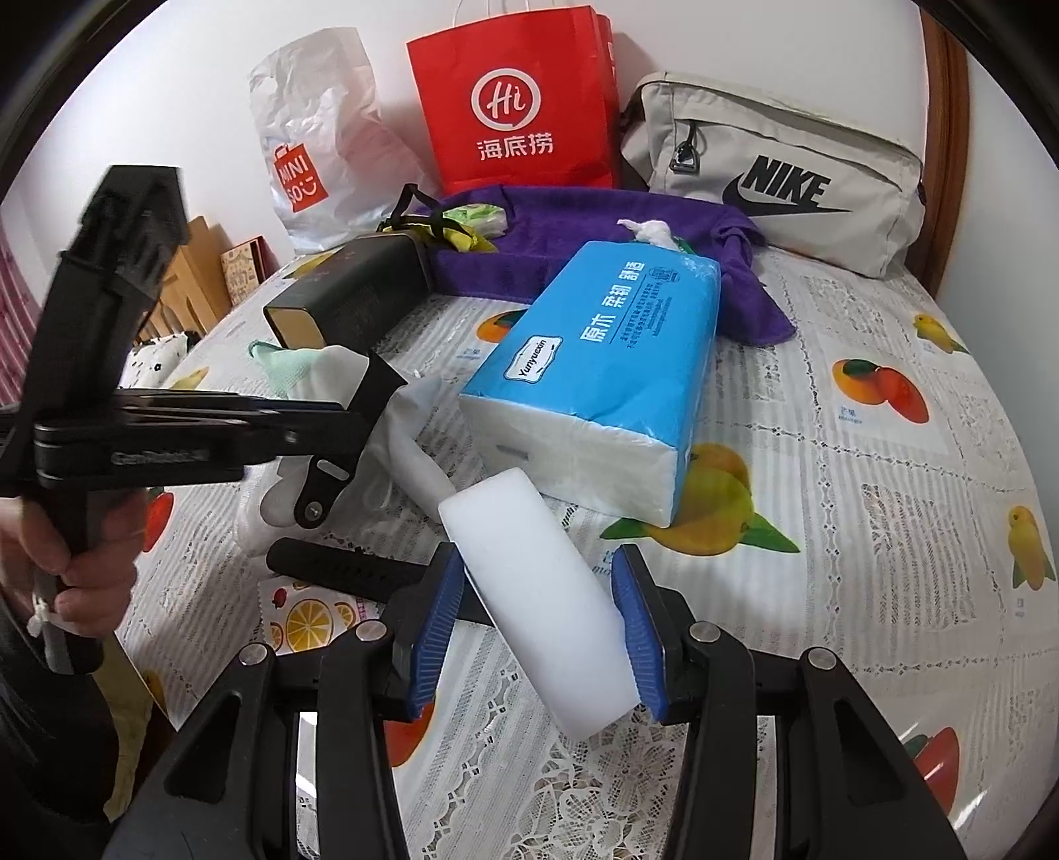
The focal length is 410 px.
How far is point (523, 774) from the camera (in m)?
0.109
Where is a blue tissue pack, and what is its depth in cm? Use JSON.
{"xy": [586, 398], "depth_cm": 14.4}
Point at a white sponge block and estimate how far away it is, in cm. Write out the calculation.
Location: (549, 607)
Edges: (497, 630), (592, 572)
Size in pixels = sqrt((592 - 497)^2 + (630 - 572)^2) = 111 px
Real size: about 3.0 cm
Depth = focal length * real size / size in pixels = 410 * 3.0 / 111 = 11.1 cm
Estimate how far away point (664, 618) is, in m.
0.081
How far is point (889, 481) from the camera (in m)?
0.160
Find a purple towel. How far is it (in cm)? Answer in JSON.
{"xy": [549, 222], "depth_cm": 41.2}
